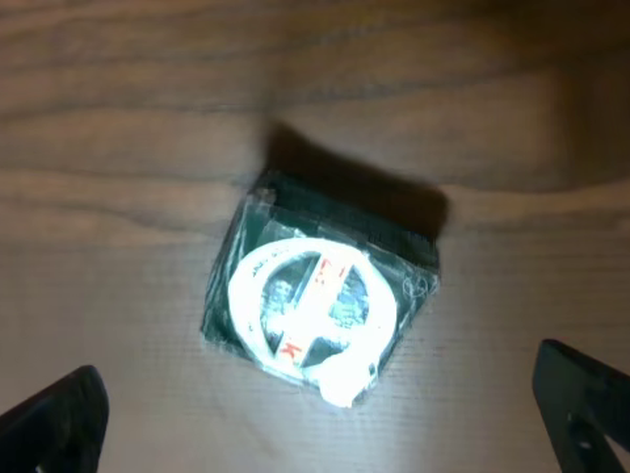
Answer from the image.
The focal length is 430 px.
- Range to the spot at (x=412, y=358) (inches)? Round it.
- 7 inches.
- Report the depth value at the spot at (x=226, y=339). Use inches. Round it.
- 6 inches.
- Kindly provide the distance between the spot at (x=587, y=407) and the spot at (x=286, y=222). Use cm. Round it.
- 8 centimetres.
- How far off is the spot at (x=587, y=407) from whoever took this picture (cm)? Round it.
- 8 centimetres.
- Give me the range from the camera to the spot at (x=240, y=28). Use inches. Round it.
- 5 inches.
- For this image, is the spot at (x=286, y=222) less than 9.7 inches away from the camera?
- Yes.
